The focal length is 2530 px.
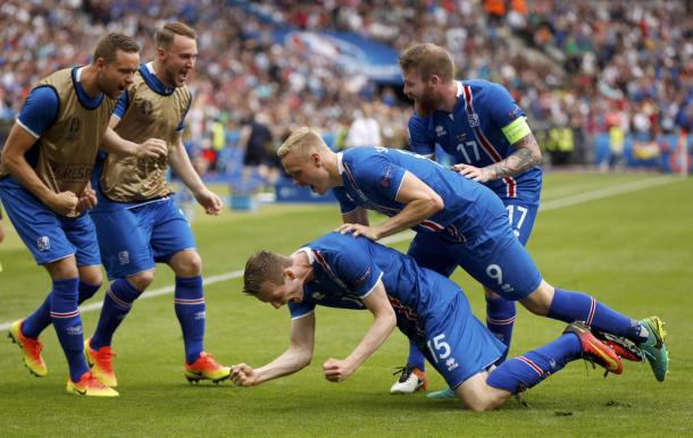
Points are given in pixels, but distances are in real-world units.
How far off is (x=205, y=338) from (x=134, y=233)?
3.78 m

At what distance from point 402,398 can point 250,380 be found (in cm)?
199

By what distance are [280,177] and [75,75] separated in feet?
168

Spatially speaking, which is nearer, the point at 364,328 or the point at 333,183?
the point at 333,183

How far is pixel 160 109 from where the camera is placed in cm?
1758

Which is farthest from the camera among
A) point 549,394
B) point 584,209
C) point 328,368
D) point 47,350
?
point 584,209

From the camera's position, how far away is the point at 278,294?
1366 centimetres

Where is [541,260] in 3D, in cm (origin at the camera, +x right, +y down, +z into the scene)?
(251, 53, 3262)

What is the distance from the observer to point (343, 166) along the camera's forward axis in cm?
1420

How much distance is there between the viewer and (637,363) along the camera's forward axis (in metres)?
17.9

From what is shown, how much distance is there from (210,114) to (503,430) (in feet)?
196

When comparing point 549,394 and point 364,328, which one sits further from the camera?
point 364,328

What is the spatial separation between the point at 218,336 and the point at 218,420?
705 centimetres

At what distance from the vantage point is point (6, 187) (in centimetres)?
1648

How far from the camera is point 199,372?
677 inches

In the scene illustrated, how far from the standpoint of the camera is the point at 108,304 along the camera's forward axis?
1773 centimetres

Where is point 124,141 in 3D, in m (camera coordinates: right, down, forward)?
(-1.46, -0.51, 16.62)

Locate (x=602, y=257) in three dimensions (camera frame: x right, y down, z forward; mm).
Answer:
(3326, 494, 32844)

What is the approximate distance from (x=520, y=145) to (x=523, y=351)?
325 centimetres

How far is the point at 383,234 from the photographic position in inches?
559

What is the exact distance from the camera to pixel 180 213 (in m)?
18.2

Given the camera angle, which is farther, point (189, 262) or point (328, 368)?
point (189, 262)

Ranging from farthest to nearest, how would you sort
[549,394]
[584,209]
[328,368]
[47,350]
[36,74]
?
[36,74], [584,209], [47,350], [549,394], [328,368]
